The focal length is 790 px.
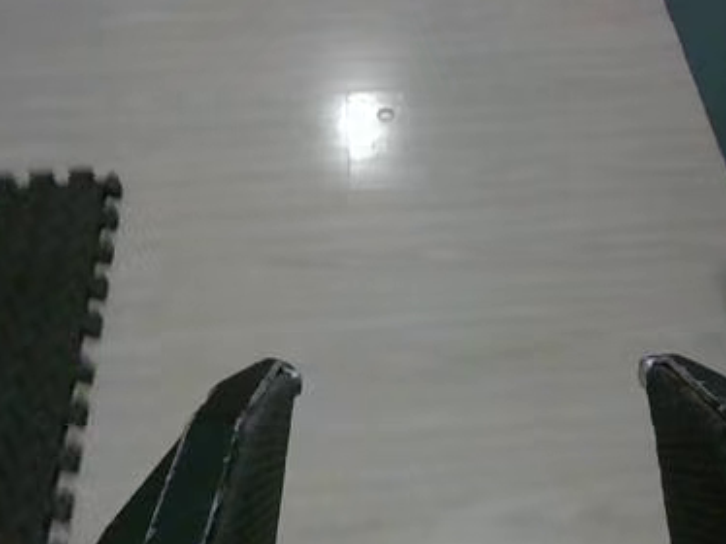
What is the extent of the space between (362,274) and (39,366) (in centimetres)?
38.9

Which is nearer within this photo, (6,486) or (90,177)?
(6,486)

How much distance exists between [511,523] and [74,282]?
0.596 m

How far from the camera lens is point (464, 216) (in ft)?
3.457

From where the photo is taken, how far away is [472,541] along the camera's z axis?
0.800 m

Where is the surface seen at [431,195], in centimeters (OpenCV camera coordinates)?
(9.5, -10.4, 108.2)

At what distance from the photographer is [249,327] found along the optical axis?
96.7 centimetres

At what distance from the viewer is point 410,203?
1075 millimetres

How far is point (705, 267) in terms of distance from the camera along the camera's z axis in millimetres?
976

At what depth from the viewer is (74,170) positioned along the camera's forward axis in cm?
114.7

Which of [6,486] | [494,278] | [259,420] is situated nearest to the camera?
[259,420]

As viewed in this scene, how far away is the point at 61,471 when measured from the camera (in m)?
0.862

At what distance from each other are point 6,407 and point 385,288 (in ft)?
1.474

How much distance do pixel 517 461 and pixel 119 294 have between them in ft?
1.734

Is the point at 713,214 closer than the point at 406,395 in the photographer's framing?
No

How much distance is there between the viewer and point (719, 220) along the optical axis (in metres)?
1.026

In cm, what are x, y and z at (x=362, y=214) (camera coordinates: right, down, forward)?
(0.0, -7.6, 106.8)

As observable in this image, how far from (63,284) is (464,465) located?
53.6 cm

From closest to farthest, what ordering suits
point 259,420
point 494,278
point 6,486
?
point 259,420, point 6,486, point 494,278

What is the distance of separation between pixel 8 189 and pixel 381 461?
634 mm

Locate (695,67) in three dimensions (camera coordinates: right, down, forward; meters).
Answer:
(0.494, -0.304, 1.153)

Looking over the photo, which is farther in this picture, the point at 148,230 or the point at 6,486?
the point at 148,230

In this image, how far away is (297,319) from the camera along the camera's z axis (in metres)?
0.967
